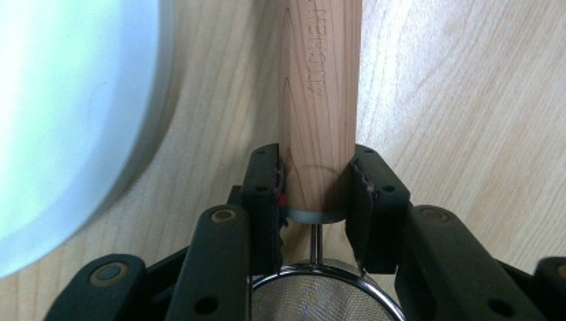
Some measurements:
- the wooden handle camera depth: 8.2 cm
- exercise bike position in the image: no exercise bike visible
